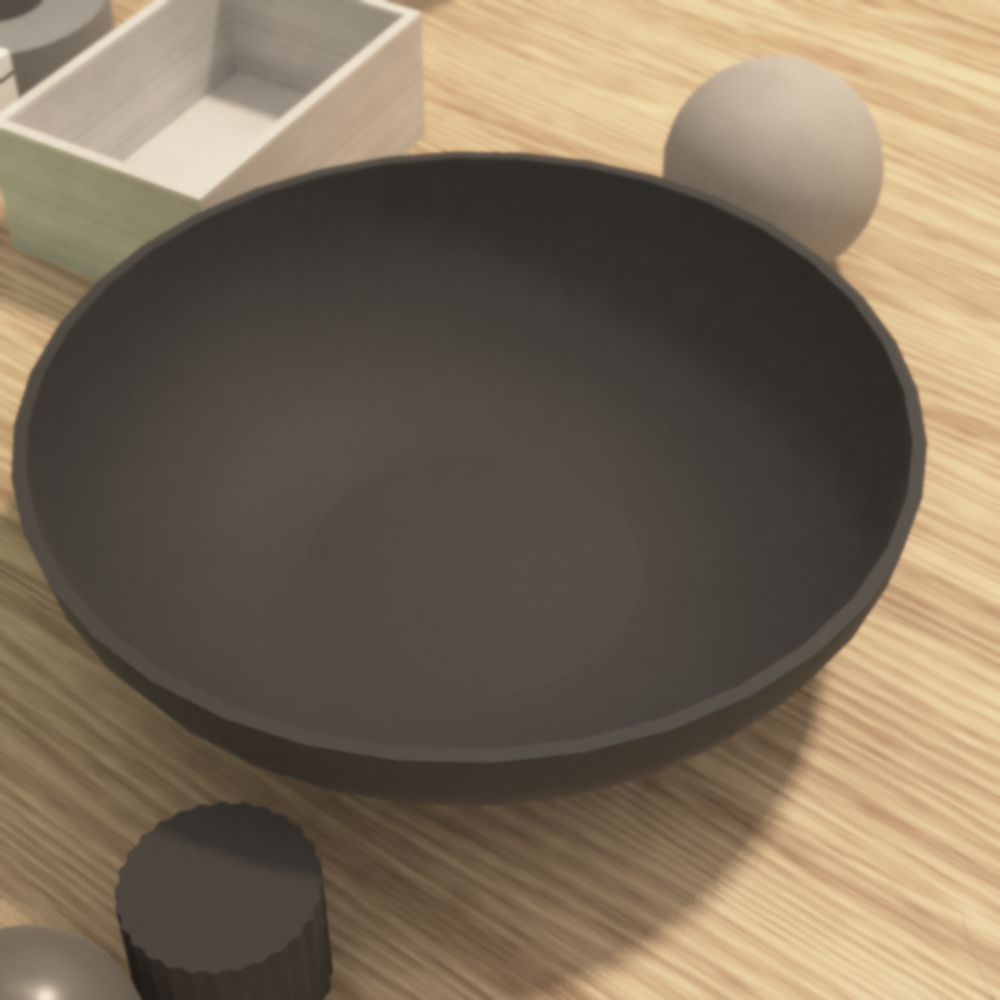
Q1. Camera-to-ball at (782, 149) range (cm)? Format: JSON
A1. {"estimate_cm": 49.0}

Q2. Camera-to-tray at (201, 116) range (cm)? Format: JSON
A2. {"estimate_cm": 58.3}

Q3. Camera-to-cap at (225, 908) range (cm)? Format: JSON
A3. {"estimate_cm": 35.4}

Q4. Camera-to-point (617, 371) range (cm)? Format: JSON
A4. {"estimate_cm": 48.3}

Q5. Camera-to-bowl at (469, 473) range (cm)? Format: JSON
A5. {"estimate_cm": 47.1}

